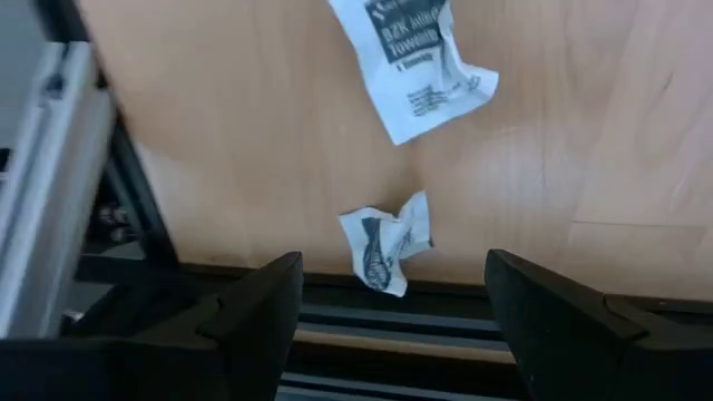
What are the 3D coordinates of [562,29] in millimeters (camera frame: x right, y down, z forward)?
(61, -52, 107)

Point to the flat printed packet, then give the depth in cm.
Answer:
(414, 67), 11.5 cm

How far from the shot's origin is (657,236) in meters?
0.14

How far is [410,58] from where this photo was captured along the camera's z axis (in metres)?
0.11

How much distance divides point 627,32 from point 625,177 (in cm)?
5.0

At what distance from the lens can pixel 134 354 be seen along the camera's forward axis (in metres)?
0.04

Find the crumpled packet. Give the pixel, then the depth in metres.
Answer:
[386, 247], 0.156 metres

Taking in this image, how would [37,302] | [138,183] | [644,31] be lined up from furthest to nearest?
[138,183]
[37,302]
[644,31]

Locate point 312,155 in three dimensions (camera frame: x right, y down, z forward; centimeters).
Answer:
(-1.9, -1.9, 14.4)

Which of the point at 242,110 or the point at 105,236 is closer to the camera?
the point at 242,110

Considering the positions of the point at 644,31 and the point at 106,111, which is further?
the point at 106,111

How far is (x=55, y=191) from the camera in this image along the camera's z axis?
13.4cm

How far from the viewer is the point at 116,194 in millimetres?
170

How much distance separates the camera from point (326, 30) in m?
0.12

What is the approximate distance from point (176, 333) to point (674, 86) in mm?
148

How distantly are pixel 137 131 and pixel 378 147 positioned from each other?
0.338 feet

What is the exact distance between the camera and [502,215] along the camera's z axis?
0.476ft

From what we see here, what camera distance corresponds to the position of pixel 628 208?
0.13 meters

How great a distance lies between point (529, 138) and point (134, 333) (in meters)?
0.18
